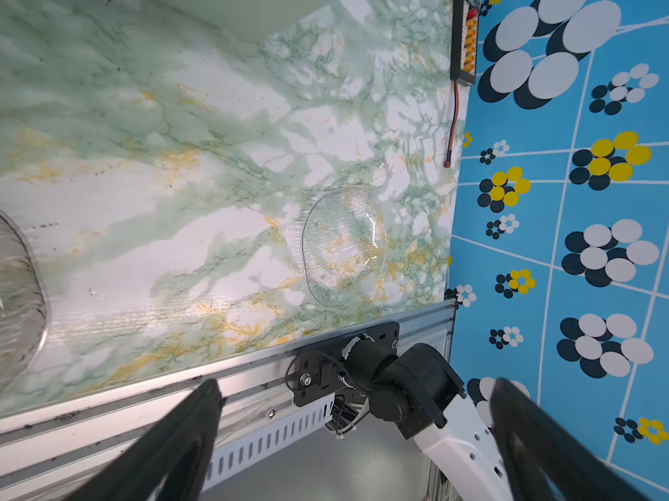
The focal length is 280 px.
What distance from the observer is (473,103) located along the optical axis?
0.586 metres

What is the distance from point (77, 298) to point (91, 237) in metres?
0.043

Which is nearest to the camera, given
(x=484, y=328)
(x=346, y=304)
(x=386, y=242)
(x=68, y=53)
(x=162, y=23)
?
(x=68, y=53)

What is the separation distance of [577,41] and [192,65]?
0.627 metres

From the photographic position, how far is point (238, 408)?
32.4 cm

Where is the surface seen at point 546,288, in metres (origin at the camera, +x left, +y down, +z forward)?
(-0.393, 0.066, 0.498)

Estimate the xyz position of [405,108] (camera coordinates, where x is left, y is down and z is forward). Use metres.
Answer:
(-0.112, -0.208, 0.420)

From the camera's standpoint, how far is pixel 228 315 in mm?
298

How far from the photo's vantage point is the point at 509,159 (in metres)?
0.537

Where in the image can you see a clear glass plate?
(341, 247)

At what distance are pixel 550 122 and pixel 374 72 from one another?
1.207ft

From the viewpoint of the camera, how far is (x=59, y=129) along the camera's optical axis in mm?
201

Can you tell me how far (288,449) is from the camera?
374 mm

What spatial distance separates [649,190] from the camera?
1.286ft

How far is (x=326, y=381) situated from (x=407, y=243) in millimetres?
239

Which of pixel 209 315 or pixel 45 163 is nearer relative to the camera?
pixel 45 163

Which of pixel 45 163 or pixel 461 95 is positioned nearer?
pixel 45 163

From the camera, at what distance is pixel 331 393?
407 millimetres

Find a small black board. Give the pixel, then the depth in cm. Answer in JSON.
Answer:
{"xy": [466, 43], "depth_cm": 47.0}
